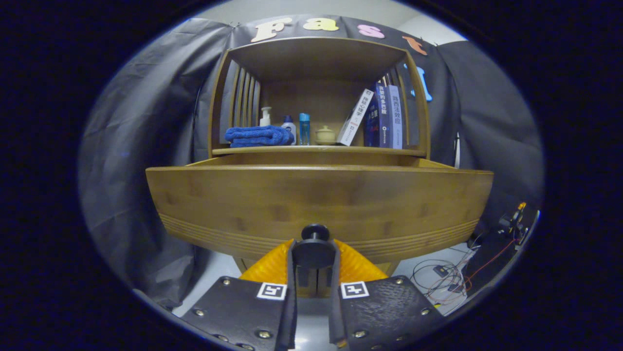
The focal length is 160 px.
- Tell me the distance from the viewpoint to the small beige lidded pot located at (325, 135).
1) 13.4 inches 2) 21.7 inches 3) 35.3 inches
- 2
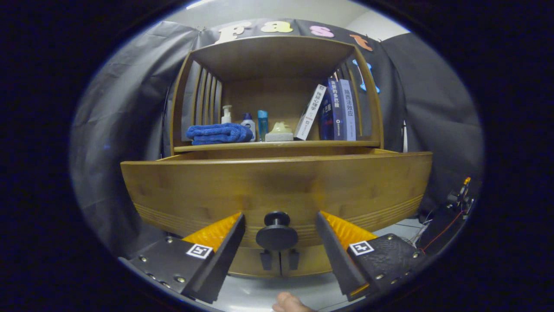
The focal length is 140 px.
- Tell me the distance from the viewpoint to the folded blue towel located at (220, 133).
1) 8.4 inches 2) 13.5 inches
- 2
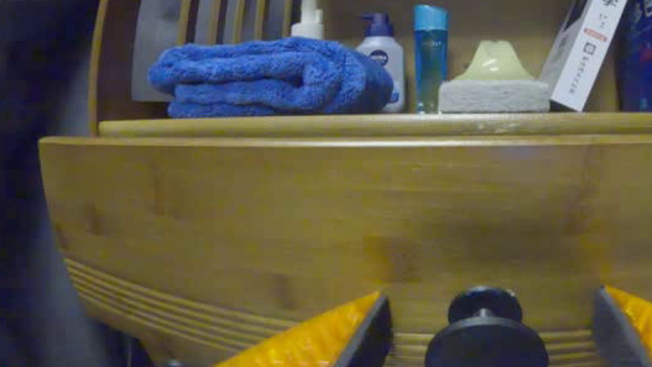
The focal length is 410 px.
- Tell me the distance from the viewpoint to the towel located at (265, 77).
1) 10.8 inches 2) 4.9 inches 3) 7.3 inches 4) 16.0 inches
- 1
